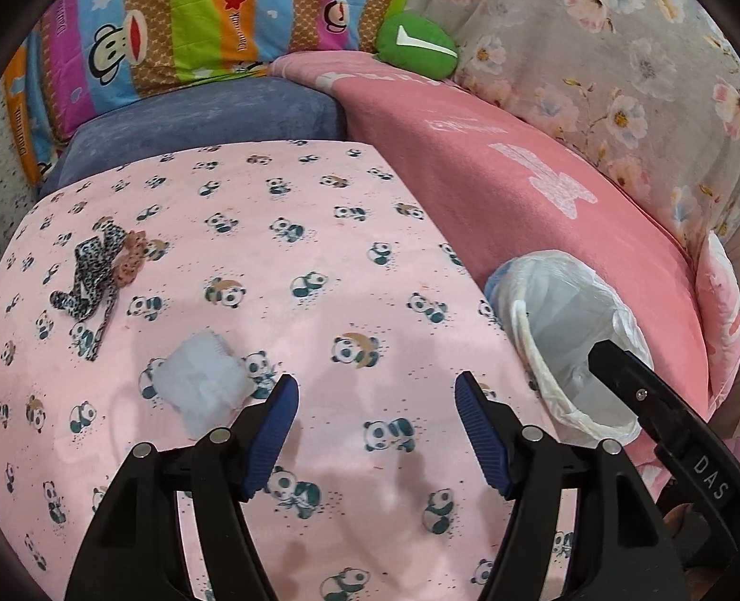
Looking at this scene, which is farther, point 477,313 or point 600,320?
point 600,320

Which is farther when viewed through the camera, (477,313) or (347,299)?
(477,313)

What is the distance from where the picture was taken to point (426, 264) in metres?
0.287

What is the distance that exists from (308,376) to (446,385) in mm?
102

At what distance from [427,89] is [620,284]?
0.713 m

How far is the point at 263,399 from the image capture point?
0.578 ft

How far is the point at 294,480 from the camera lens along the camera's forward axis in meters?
0.150

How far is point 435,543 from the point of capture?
0.447 feet

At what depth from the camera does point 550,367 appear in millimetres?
419

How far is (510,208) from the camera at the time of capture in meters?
0.407

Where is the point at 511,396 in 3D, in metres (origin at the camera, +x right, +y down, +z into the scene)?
(0.117, 0.080, 0.213)

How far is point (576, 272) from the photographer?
0.333 metres

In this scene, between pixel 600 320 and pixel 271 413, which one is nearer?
pixel 271 413

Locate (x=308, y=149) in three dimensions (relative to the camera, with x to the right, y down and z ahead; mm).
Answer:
(-94, -227, 391)

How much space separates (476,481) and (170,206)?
391mm

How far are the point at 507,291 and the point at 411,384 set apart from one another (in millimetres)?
145

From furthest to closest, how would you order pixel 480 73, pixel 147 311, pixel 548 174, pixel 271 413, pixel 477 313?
pixel 480 73 > pixel 548 174 > pixel 477 313 > pixel 147 311 > pixel 271 413

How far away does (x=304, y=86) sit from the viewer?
0.680 meters

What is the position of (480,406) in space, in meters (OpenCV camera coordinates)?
(0.038, 0.036, 0.090)

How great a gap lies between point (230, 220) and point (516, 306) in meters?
0.295

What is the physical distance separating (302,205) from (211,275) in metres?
0.130

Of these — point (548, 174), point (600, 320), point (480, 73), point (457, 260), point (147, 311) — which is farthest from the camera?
point (480, 73)

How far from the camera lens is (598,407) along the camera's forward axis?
300 mm
